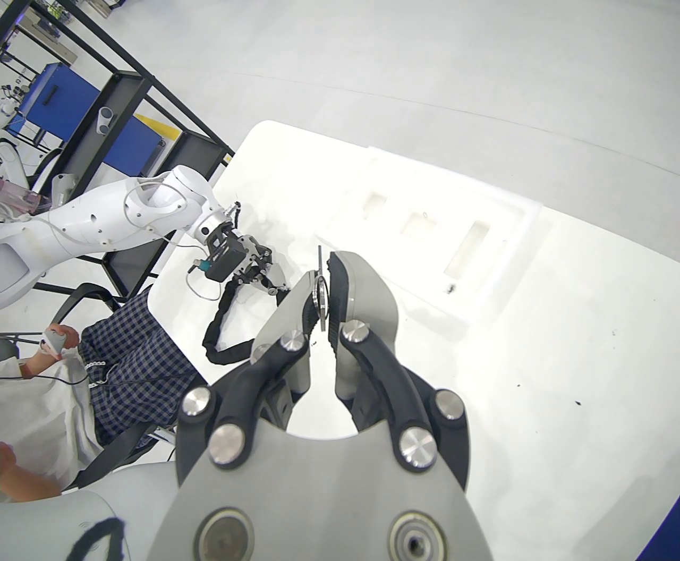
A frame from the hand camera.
I want to know how far pixel (587, 488) is from the camera. In mm, please.
280 mm
does the camera sit more than 60 mm from the key at (320, 295)
yes
How far off is pixel (136, 334) from whoever took this picture? In mm, please.
742 mm
Pixel (399, 336): more than 240 mm from the lens or not?
yes
Give me the depth of pixel (136, 316). In mm, please.
741 mm
